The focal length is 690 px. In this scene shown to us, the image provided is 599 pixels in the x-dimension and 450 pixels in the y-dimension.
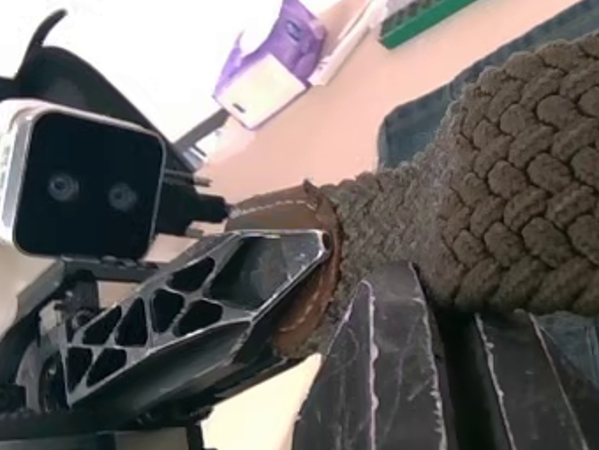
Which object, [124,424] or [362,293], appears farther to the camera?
[124,424]

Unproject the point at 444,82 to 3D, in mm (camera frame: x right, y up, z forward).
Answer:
(101, 100, 473)

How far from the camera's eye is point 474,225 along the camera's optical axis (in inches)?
3.11

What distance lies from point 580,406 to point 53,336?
134mm

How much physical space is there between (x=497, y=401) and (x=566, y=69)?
4.0cm

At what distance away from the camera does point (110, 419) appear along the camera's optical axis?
0.153 metres

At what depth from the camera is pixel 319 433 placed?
0.066 metres

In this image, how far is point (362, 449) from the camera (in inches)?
2.37

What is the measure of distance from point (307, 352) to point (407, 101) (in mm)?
404

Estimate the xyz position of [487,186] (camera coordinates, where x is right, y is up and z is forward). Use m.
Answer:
(0.022, 0.005, 0.080)

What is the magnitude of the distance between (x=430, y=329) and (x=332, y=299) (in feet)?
0.153

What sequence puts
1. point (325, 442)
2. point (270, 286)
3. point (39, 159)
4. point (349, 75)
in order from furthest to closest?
point (349, 75), point (39, 159), point (270, 286), point (325, 442)

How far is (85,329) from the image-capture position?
0.157 metres

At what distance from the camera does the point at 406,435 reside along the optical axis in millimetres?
60

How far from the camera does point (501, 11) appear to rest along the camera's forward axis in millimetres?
468

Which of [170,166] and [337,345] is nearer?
[337,345]

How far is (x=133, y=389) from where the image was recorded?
0.482ft

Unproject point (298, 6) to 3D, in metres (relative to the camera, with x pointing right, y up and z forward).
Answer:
(0.000, 0.231, 0.733)

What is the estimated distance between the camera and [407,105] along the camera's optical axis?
470 millimetres

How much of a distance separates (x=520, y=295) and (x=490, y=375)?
11 mm

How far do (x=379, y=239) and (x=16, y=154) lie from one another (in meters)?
0.116

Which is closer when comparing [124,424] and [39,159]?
[124,424]

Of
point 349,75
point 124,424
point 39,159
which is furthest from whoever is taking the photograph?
point 349,75
